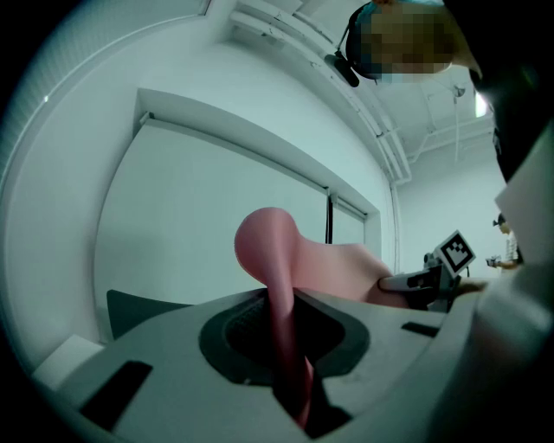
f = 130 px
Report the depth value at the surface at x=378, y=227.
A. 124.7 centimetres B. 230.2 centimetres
A. 124.7 centimetres

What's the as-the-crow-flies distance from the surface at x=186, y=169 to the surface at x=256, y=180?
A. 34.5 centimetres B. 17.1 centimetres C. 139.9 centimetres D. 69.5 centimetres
A. 34.5 centimetres

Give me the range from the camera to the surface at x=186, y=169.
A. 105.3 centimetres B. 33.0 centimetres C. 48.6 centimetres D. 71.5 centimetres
C. 48.6 centimetres

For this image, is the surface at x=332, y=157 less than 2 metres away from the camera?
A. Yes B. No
A. Yes

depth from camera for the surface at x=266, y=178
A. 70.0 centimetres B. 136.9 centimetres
A. 70.0 centimetres

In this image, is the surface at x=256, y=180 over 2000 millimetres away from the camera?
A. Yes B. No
B. No

